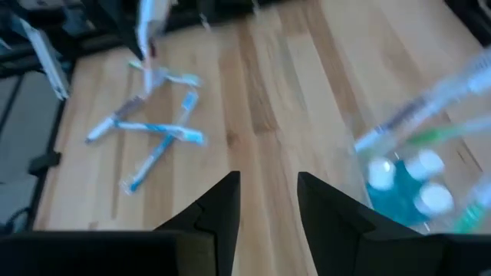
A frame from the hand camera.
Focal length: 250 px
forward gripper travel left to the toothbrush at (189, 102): 13.1 inches.
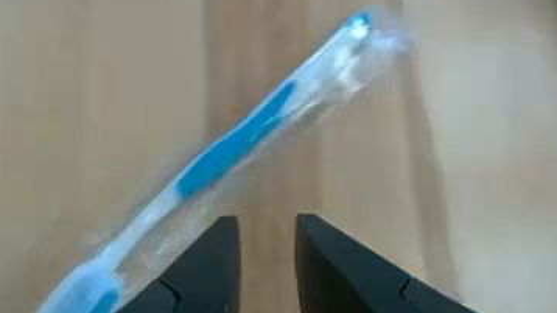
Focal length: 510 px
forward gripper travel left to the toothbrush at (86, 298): 1.0 inches.
